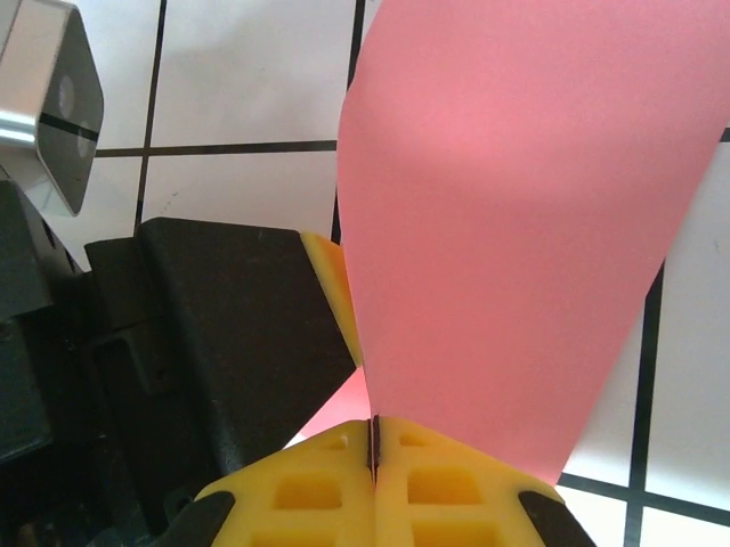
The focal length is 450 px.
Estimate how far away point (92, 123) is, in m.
0.134
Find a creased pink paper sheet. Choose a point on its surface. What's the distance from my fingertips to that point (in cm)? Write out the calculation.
Where the fingertips would meet: at (374, 444), depth ≈ 9.3 cm
Creased pink paper sheet: at (528, 141), depth ≈ 14.0 cm
Forward = object depth - fingertip depth = 14.0 - 9.3 = 4.7 cm
Right of the fingertips ≈ 4.9 cm
Down from the fingertips ≈ -7.7 cm
Distance = sqrt(forward^2 + right^2 + down^2) = sqrt(4.7^2 + 4.9^2 + (-7.7)^2) = 10.3 cm
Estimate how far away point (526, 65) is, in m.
0.142
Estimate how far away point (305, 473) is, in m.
0.070
